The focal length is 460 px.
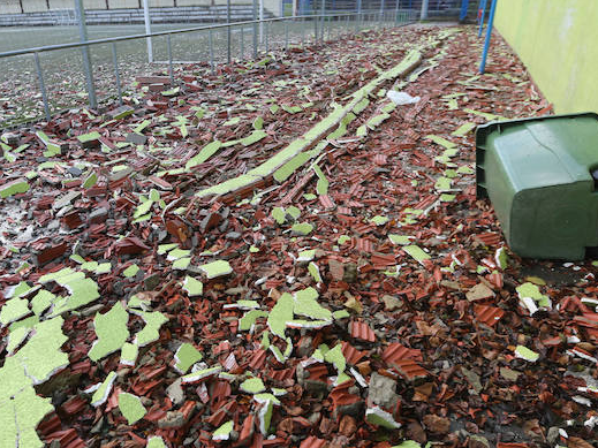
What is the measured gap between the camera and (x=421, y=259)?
345 cm

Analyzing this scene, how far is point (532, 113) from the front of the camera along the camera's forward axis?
24.2 ft

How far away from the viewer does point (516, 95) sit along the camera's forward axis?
8.79 meters

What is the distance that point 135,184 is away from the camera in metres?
4.47

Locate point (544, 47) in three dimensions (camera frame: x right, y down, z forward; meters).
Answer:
(4.25, -3.10, 8.99)

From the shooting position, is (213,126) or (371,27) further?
(371,27)

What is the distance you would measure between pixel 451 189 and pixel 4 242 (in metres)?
4.02

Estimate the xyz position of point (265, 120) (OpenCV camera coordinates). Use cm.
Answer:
(-52, -148, 670)

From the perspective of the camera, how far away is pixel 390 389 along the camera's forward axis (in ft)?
7.27

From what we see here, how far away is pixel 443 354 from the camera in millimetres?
2553

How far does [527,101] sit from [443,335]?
22.1 ft

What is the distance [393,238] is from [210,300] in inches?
62.1

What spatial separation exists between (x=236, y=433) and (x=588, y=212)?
2567mm

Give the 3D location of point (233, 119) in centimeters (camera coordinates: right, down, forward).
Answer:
(-100, -153, 679)

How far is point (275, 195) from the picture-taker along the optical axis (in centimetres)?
444

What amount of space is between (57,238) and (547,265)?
3603 mm

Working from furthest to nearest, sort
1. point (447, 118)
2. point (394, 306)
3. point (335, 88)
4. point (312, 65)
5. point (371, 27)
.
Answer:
1. point (371, 27)
2. point (312, 65)
3. point (335, 88)
4. point (447, 118)
5. point (394, 306)

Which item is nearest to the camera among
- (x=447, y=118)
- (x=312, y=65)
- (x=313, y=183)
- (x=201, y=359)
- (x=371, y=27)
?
(x=201, y=359)

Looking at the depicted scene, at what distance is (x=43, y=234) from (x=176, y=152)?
88.1 inches

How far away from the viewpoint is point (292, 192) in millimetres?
4438

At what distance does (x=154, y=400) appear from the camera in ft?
7.18

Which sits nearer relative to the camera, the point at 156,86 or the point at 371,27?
the point at 156,86

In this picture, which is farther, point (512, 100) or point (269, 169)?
point (512, 100)
